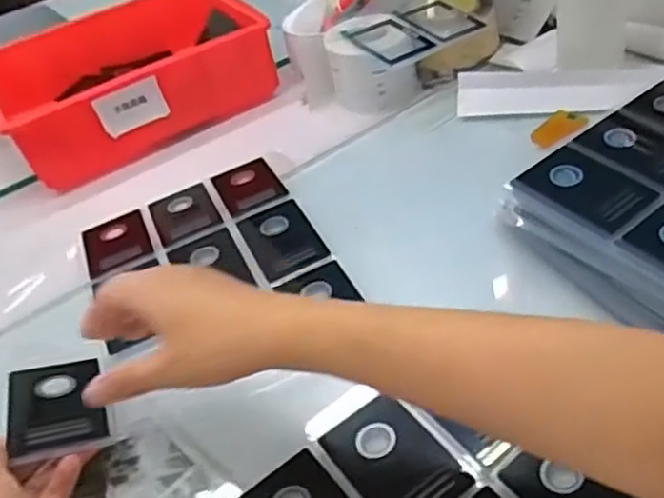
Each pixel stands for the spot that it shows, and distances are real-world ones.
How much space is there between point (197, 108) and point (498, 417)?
0.554m

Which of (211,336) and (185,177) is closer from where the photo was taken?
(211,336)

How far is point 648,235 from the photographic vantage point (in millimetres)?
436

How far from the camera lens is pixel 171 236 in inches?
25.12

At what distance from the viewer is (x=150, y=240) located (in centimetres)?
64.1

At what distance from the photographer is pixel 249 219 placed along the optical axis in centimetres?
63.3

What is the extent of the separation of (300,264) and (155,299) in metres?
0.202

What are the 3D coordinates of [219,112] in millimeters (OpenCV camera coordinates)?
(-122, -152, 781)

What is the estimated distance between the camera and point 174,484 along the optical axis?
1.472ft

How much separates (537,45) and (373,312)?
54.3cm

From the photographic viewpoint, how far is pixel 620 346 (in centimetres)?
27.5

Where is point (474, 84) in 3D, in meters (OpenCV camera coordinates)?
(0.152, -0.175, 0.706)

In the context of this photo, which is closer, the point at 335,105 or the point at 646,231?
the point at 646,231

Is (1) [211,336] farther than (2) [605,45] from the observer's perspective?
No

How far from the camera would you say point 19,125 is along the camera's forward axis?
0.699 metres

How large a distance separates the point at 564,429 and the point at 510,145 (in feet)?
1.308

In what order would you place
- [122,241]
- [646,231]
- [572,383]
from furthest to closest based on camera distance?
[122,241], [646,231], [572,383]

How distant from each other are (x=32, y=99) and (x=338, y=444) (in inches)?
23.98

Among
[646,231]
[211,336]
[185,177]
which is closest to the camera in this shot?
[211,336]

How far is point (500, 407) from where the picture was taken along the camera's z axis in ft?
1.041

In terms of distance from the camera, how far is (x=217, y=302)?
366 mm

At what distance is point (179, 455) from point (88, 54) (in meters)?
0.558

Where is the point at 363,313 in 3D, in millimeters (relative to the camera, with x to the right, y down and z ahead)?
(17, 33, 344)
